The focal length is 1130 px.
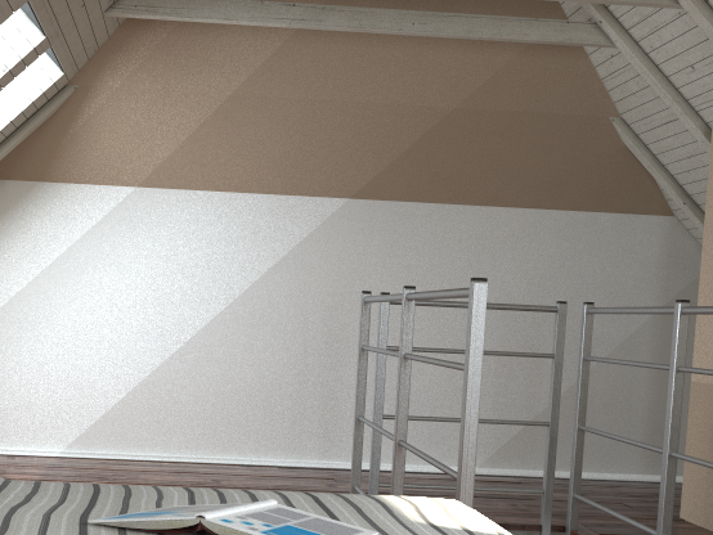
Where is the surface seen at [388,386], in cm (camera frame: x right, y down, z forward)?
(15, 58, 549)

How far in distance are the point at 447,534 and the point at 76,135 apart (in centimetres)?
411

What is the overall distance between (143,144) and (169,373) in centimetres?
107

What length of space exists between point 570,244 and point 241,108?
68.0 inches

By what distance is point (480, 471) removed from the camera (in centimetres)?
552

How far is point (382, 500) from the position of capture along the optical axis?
66.2 inches

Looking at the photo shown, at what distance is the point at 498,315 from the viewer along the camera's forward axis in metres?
5.59

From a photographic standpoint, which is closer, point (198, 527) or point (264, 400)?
point (198, 527)

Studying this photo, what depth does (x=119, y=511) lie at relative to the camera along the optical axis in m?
1.39

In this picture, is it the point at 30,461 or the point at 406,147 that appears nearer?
the point at 30,461

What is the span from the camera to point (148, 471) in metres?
4.93

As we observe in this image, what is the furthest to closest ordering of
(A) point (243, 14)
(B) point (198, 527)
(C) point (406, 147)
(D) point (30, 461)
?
(C) point (406, 147), (D) point (30, 461), (A) point (243, 14), (B) point (198, 527)

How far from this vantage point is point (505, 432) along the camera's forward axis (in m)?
5.57

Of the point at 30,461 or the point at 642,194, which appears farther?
the point at 642,194

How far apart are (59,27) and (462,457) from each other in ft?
8.44

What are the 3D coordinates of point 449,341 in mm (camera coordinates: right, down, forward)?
(448, 362, 5544)

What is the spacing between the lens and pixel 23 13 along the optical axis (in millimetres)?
4202

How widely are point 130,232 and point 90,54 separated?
851 millimetres

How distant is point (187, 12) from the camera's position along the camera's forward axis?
459cm

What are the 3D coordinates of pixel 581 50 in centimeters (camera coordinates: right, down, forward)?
(96, -92, 519)

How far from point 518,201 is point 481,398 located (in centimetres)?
96

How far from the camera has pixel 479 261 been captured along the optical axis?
5.58 meters

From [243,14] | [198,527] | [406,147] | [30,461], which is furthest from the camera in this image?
[406,147]
